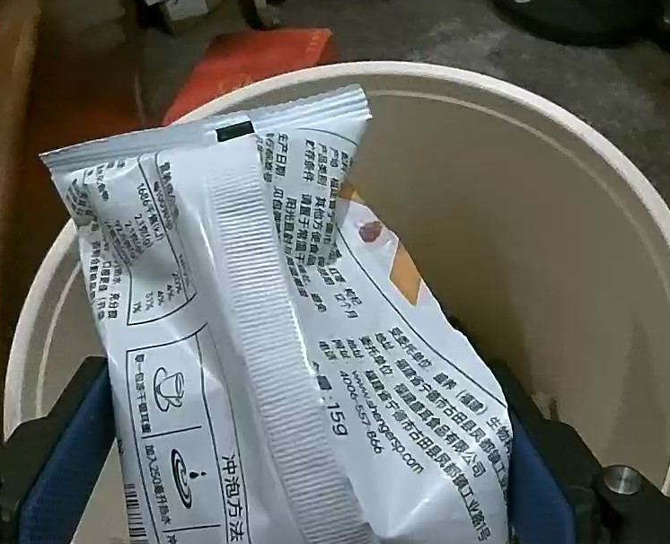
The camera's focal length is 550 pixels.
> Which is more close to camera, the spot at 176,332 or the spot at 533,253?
The spot at 176,332.
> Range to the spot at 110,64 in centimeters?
~61.7 centimetres.
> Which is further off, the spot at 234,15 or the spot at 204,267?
The spot at 234,15.
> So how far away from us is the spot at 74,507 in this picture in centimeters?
~8.2 centimetres.
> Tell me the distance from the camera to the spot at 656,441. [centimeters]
~16.7 centimetres.
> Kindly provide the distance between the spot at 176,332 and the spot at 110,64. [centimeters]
~63.1 centimetres.
